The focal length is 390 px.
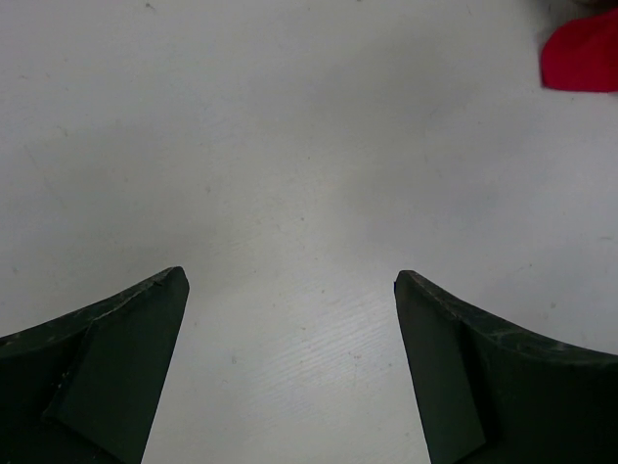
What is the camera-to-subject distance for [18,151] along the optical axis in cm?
31.2

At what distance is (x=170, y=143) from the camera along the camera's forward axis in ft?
1.112

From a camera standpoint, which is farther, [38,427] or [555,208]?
[555,208]

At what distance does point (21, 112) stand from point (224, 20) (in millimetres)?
196

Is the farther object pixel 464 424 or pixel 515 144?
pixel 515 144

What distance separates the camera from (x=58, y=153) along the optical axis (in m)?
0.319

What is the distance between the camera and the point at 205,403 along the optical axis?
1.053ft

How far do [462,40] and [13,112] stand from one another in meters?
0.438

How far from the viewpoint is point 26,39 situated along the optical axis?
324mm

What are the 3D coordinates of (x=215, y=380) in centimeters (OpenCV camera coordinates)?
(-8.0, 12.7, 32.5)

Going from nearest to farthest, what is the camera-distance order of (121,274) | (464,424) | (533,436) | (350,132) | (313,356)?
1. (533,436)
2. (464,424)
3. (121,274)
4. (313,356)
5. (350,132)

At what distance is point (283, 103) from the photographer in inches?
14.36

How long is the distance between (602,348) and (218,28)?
1.667 ft

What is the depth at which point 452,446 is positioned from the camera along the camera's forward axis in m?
0.094

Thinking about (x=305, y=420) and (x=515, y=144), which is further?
(x=515, y=144)

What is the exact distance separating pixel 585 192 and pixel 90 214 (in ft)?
1.647

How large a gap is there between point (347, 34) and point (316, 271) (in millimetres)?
240

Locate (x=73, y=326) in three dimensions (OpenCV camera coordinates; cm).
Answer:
(-5.6, 2.2, 8.9)

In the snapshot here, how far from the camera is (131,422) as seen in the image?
105mm

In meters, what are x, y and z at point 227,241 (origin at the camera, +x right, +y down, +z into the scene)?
(-0.072, 0.008, 0.339)

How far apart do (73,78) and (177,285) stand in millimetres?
285

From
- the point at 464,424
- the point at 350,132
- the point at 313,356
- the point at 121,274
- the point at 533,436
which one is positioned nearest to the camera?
the point at 533,436

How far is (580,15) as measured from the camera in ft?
1.480
